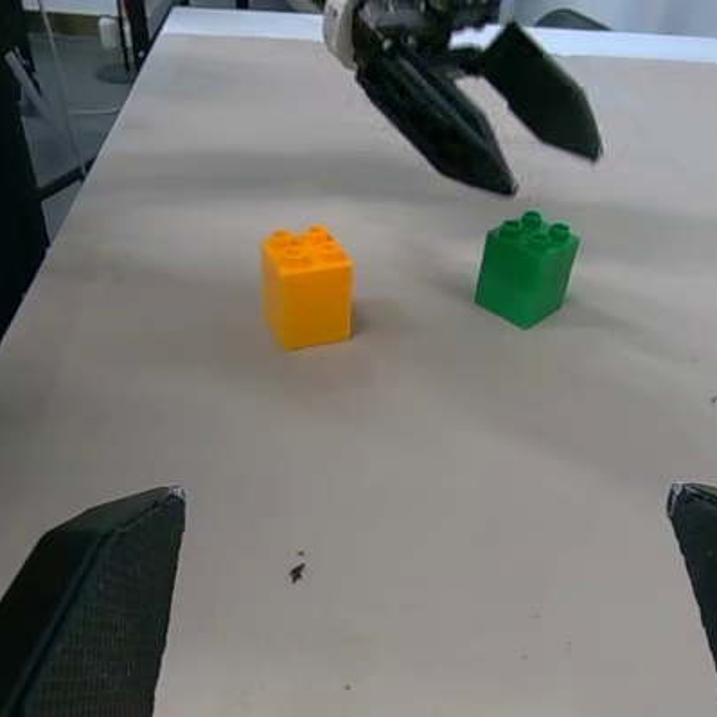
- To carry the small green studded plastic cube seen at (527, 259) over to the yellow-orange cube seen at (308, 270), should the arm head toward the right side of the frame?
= no
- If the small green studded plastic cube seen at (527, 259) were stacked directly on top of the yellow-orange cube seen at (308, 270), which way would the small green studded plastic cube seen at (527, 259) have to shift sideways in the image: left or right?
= left
